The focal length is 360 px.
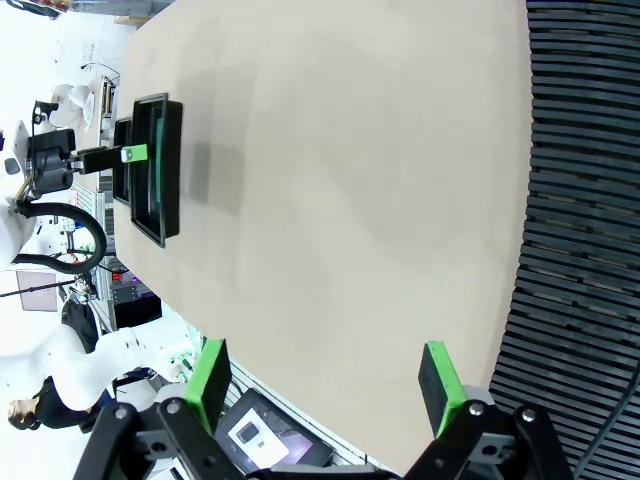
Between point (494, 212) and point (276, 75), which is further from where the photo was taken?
point (276, 75)

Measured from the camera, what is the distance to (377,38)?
277 mm

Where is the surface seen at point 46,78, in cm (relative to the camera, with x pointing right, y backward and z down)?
(-243.1, -223.1, -152.1)

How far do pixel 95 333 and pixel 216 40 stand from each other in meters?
1.802

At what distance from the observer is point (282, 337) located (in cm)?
42.1

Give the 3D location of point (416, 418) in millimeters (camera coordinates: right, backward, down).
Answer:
(91, -305, 160)

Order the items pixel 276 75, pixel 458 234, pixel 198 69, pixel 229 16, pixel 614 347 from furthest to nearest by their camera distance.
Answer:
pixel 198 69 → pixel 229 16 → pixel 276 75 → pixel 458 234 → pixel 614 347

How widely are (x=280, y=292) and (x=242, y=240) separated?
8.8 cm

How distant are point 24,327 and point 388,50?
132.97 inches

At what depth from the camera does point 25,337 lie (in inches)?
89.42

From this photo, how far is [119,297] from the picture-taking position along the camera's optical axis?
1.797 m

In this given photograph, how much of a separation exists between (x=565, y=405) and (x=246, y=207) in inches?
15.41

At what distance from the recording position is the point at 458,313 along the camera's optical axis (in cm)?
26.7

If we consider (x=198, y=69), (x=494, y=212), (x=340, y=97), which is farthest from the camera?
(x=198, y=69)

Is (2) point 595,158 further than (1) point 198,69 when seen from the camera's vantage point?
No

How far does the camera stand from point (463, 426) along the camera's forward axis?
0.273ft

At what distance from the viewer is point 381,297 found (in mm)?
317

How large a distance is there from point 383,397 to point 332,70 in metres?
0.323

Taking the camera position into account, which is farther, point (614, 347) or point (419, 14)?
point (419, 14)

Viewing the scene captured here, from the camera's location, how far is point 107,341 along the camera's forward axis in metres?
0.771

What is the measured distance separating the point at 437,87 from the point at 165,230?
0.341m

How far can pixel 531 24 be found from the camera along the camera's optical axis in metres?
0.172

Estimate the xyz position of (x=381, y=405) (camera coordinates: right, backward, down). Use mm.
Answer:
(61, -332, 156)
